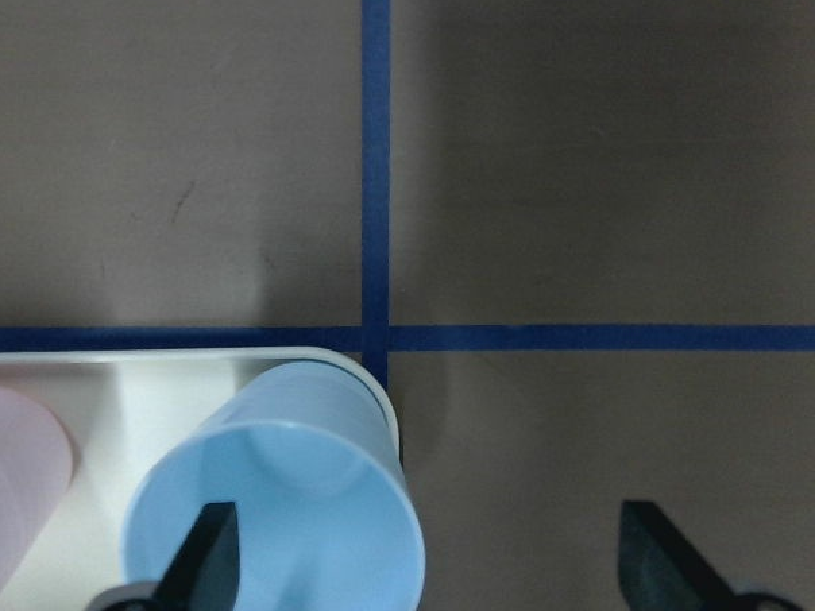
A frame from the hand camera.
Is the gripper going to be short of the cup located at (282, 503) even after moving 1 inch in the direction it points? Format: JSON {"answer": true}
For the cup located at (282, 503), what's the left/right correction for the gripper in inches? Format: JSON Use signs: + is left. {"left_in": 2.0}
